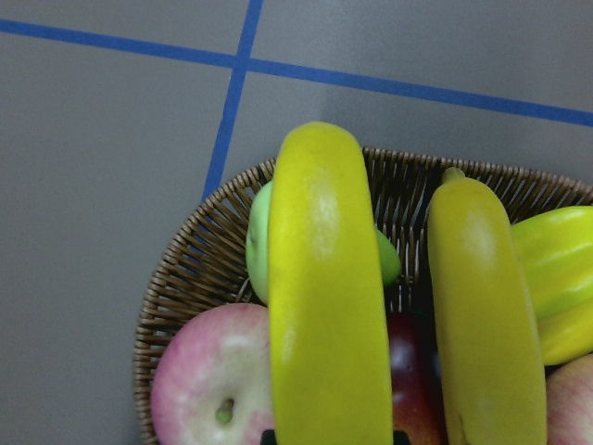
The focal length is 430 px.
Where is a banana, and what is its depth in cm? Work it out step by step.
Pixel: (328, 320)
Edge pixels: (268, 287), (381, 282)
Size in pixels = √((381 − 268)² + (287 − 282)²) = 113 px
Actual size ≈ 3.6 cm
Distance = focal length × actual size ÷ size in pixels = 430 × 3.6 ÷ 113 = 13.7 cm
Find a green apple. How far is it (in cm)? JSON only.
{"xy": [256, 243], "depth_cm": 20.8}
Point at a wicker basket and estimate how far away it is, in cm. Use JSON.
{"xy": [200, 273], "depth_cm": 25.9}
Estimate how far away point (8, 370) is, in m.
0.287
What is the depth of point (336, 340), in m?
0.127
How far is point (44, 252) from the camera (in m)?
0.301
